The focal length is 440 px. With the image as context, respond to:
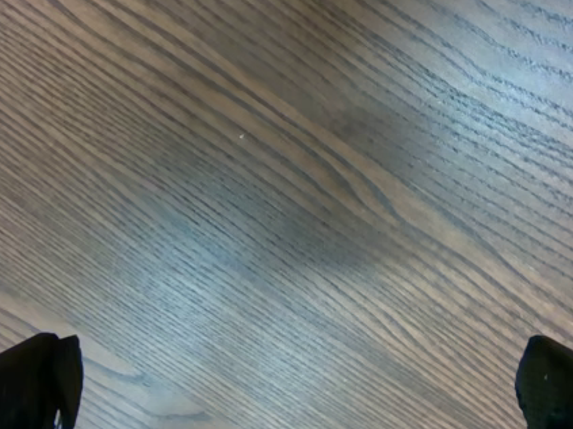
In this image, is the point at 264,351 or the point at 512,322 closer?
the point at 512,322

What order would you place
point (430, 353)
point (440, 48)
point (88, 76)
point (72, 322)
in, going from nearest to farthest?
point (440, 48) < point (88, 76) < point (430, 353) < point (72, 322)

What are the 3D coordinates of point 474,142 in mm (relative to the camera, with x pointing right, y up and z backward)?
(75, 29, -174)

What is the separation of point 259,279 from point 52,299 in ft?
0.367

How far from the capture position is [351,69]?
0.562 feet

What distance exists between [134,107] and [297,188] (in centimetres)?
7.8

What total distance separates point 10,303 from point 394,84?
0.222 meters

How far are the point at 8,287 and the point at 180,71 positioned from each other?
149mm

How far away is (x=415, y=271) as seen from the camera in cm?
19.6

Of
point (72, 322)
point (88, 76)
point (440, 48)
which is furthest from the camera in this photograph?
point (72, 322)

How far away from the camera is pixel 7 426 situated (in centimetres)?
7.7

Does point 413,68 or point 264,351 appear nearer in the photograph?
point 413,68

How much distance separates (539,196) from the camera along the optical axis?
0.584 ft

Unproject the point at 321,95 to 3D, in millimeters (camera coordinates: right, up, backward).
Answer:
(14, 48, -176)

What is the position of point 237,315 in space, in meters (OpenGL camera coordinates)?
(-0.024, -0.049, -0.215)

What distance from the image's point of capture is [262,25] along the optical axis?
0.558 feet

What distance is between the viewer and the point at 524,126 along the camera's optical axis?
0.557 feet

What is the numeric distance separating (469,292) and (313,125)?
10.1 cm

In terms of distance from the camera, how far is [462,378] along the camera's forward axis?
21.1cm

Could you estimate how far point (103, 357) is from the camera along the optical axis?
0.772 feet

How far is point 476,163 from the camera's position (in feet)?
0.580

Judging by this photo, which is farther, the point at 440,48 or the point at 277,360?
the point at 277,360

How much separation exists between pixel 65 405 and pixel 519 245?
0.174 metres
